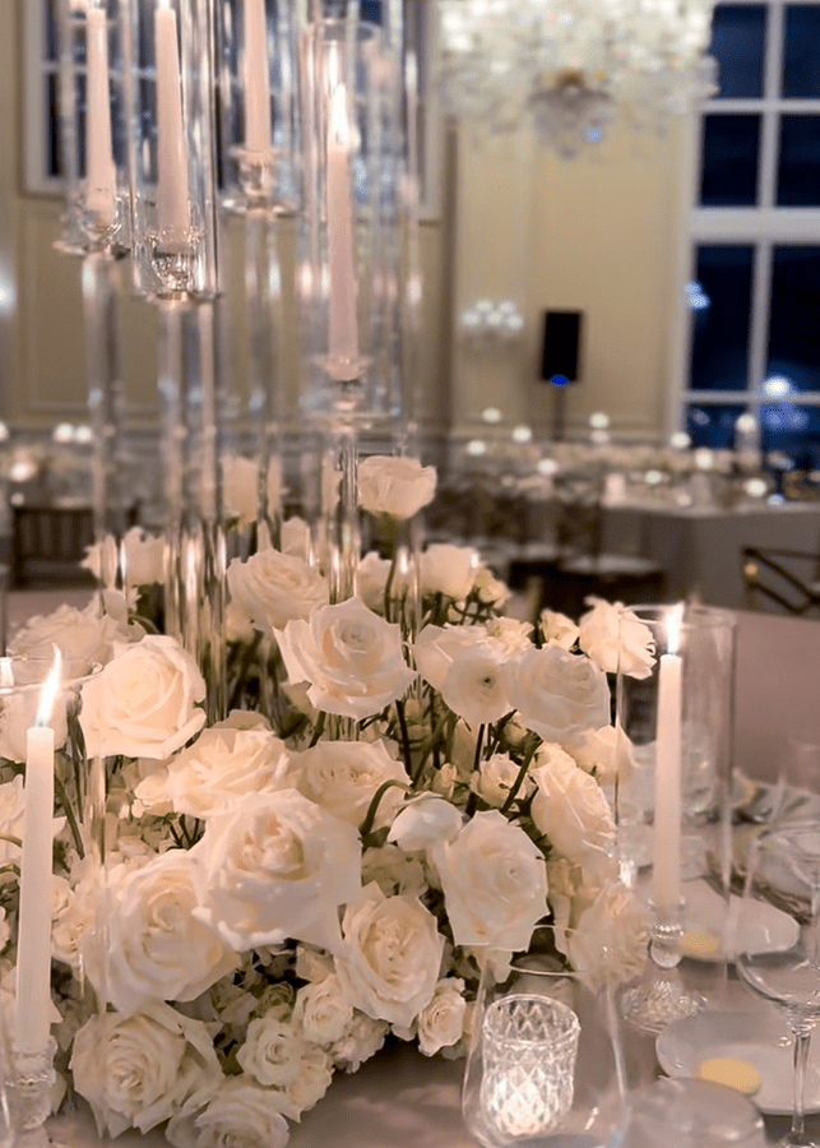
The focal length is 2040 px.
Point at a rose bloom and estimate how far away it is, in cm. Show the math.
Location: (276, 871)
Edges: (195, 885), (360, 856)
Size in pixels = sqrt((360 - 195)^2 + (885 - 856)^2) = 168 px
Real size ≈ 10.6 cm
Depth = focal length * real size / size in pixels = 2040 * 10.6 / 168 = 128.7 cm
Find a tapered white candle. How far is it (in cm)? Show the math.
Location: (37, 883)
Edges: (29, 1051), (56, 669)
Size in pixels = sqrt((56 - 29)^2 + (1051 - 669)^2) = 383 px
Real size ≈ 24.2 cm
Depth = focal length * real size / size in pixels = 2040 * 24.2 / 383 = 128.9 cm
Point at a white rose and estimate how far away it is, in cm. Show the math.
Location: (160, 936)
Edges: (156, 857), (163, 999)
Size in pixels = sqrt((163 - 156)^2 + (999 - 857)^2) = 142 px
Real size ≈ 9.3 cm
Depth = focal length * real size / size in pixels = 2040 * 9.3 / 142 = 133.6 cm
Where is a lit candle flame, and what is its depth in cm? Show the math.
Location: (50, 690)
Edges: (41, 725), (59, 648)
Size in pixels = sqrt((59 - 41)^2 + (725 - 648)^2) = 79 px
Real size ≈ 5.0 cm
Depth = focal length * real size / size in pixels = 2040 * 5.0 / 79 = 129.1 cm
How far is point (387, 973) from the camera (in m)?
1.395
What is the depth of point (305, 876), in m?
1.296
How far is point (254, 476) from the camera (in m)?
1.935
